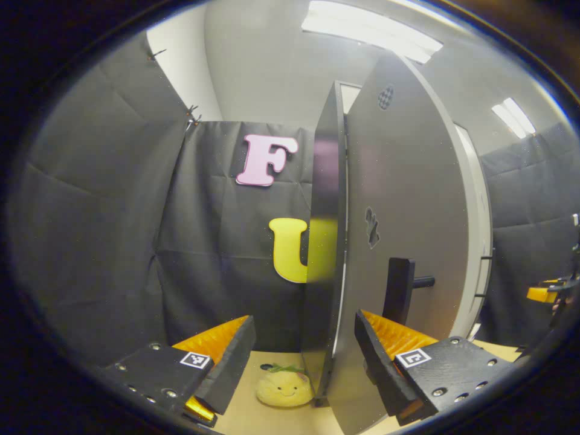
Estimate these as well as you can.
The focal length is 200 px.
what depth is point x=198, y=258 at
In centimeters, please. Leave out the unit. 81.4
Would you say point x=397, y=162 or point x=208, y=202 is farther from the camera? point x=208, y=202
How far is it from point x=278, y=172 over to point x=399, y=222 in centimeters? Leave out the unit. 80.1
Find the distance between point x=159, y=180 and point x=149, y=189. In centimeters, please. Leave out the unit. 8.8
Report the depth value at point x=149, y=189. In centimeters, please. Leave out the unit. 69.1
Distance of point x=399, y=222 from the lens in centimeters? Leave out the unit. 20.7
Point x=208, y=202 is how far from point x=198, y=258 in centimeters? Leave out the unit. 31.0
